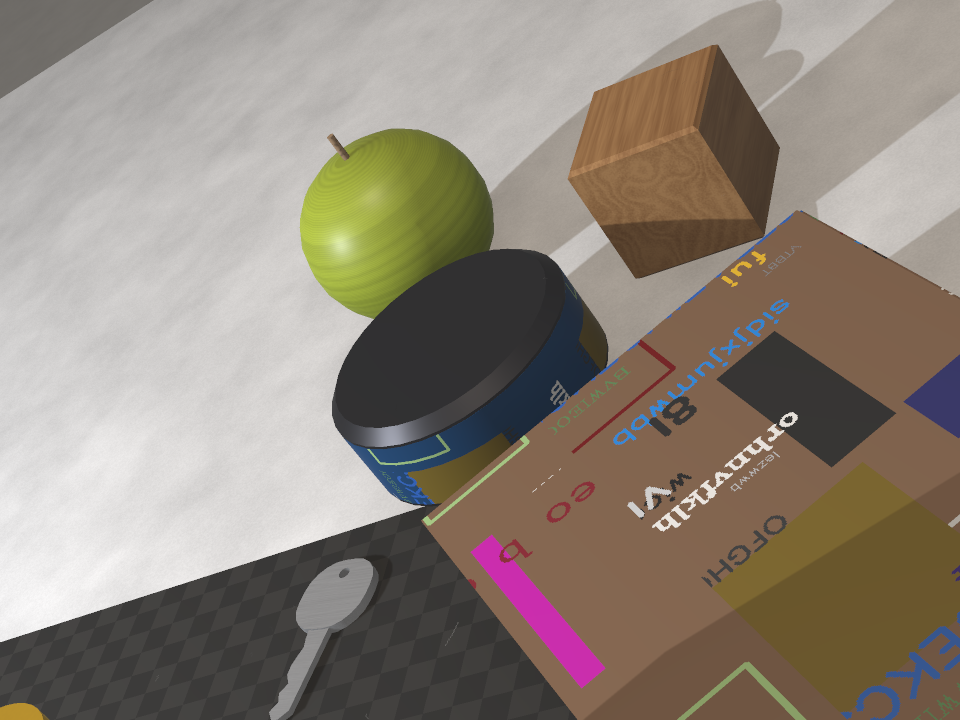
Q: Need depth of the can at 464,370 from the camera.
A. 0.30 metres
B. 0.56 metres
A: B
Q: Tell me the distance between the key at 323,619 and the cube at 676,163.
A. 0.09 metres
B. 0.17 metres
A: B
Q: i need the depth for the key at 323,619
A. 0.56 metres
B. 0.16 metres
C. 0.30 metres
D. 0.08 metres
A: A
Q: Is the cube at 676,163 less than 0.9 metres from the camera?
A. No
B. Yes
A: B
Q: Looking at this photo, is pixel 159,402 farther from the camera than pixel 595,487?
A. Yes
B. No
A: A
Q: Estimate the distance that separates pixel 547,711 and pixel 510,645.
A. 0.03 metres
B. 0.02 metres
C. 0.05 metres
D. 0.09 metres
A: A
